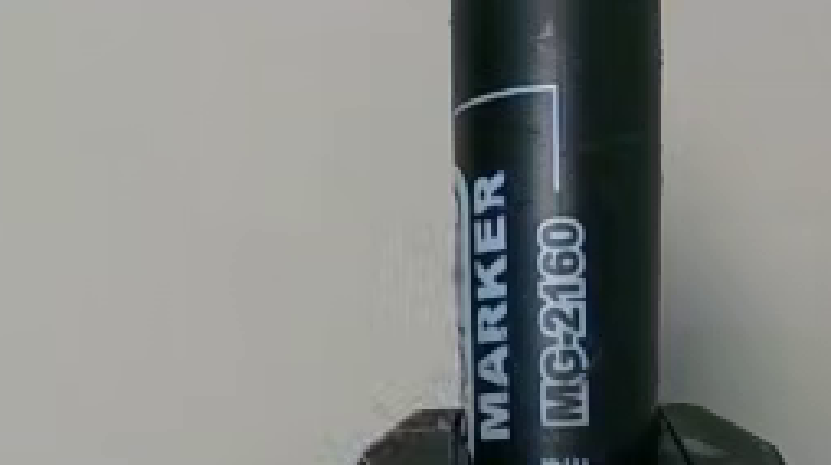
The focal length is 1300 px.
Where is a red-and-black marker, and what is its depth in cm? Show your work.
Pixel: (557, 54)
Endpoints: (466, 406), (655, 406)
Size in the image = 655 - 466 = 189 px
Physical size ~ 1.6 cm
Distance = focal length * physical size / size in the image = 1300 * 1.6 / 189 = 11.0 cm
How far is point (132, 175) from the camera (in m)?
0.20
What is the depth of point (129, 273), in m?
0.20
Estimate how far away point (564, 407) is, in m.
0.11
